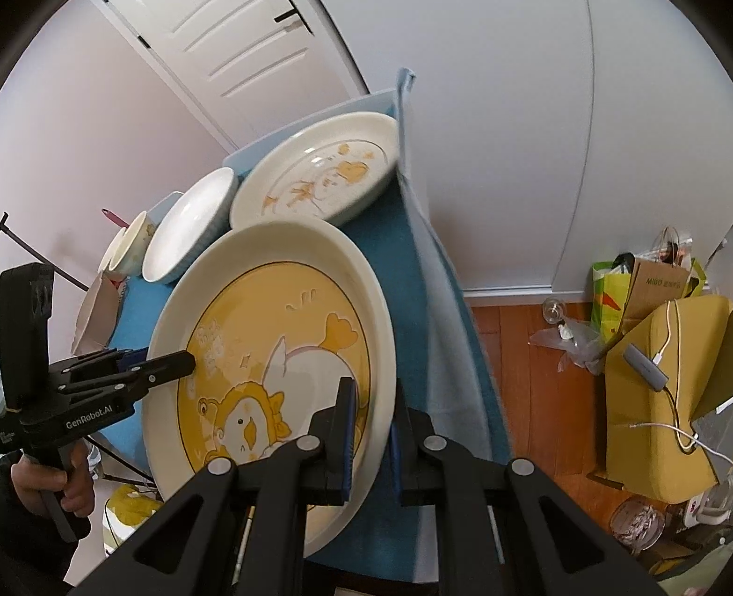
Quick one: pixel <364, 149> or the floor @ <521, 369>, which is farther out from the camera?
floor @ <521, 369>
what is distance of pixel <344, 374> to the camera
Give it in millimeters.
128
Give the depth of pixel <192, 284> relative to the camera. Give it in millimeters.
169
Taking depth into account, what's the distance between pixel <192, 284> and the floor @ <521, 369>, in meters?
0.864
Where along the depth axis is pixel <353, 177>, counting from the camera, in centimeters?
24.2
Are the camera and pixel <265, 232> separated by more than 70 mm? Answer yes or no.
Yes.
